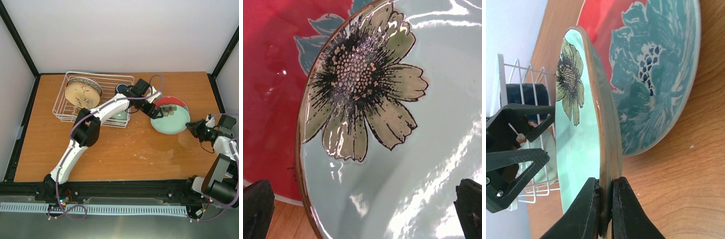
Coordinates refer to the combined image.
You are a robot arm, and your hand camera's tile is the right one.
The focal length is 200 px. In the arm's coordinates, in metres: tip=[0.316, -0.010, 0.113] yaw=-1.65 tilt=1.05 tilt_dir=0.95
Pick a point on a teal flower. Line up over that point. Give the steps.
Teal flower: at (645, 75)
Where the gripper would land: (718, 157)
Error right in the picture ≈ -0.065 m
Error up in the picture ≈ 0.075 m
Picture right, in the arm's axes = (cos(yaw), sin(yaw)) = (cos(-1.65), sin(-1.65)) = (-0.079, -0.997)
Picture up, in the arm's axes = (-sin(yaw), cos(yaw)) = (0.997, -0.079)
Move = error right * picture right + error up * picture up = -0.065 * (-0.079, -0.997) + 0.075 * (0.997, -0.079) = (0.080, 0.059) m
Target = tip + move = (0.316, -0.010) + (0.080, 0.059) = (0.396, 0.049) m
Distance to move = sqrt(0.080^2 + 0.059^2) = 0.099 m
Lined up before moving (within 0.02 m)? 0.099 >= 0.02, so no
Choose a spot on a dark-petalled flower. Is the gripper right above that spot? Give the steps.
Dark-petalled flower: at (569, 77)
Where the gripper would land: (718, 157)
Error right in the picture ≈ -0.108 m
Error up in the picture ≈ 0.073 m
Picture right, in the arm's axes = (cos(yaw), sin(yaw)) = (cos(-1.65), sin(-1.65)) = (-0.079, -0.997)
Picture up, in the arm's axes = (-sin(yaw), cos(yaw)) = (0.997, -0.079)
Move = error right * picture right + error up * picture up = -0.108 * (-0.079, -0.997) + 0.073 * (0.997, -0.079) = (0.081, 0.102) m
Target = tip + move = (0.316, -0.010) + (0.081, 0.102) = (0.397, 0.092) m
Distance to move = sqrt(0.081^2 + 0.102^2) = 0.130 m
Lined up (within 0.02 m)? 0.130 >= 0.02, so no
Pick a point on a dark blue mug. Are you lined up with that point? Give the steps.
Dark blue mug: at (525, 95)
Where the gripper would land: (718, 157)
Error right in the picture ≈ -0.348 m
Error up in the picture ≈ 0.078 m
Picture right, in the arm's axes = (cos(yaw), sin(yaw)) = (cos(-1.65), sin(-1.65)) = (-0.079, -0.997)
Picture up, in the arm's axes = (-sin(yaw), cos(yaw)) = (0.997, -0.079)
Move = error right * picture right + error up * picture up = -0.348 * (-0.079, -0.997) + 0.078 * (0.997, -0.079) = (0.105, 0.341) m
Target = tip + move = (0.316, -0.010) + (0.105, 0.341) = (0.421, 0.331) m
Distance to move = sqrt(0.105^2 + 0.341^2) = 0.357 m
Lined up (within 0.02 m)? 0.357 >= 0.02, so no
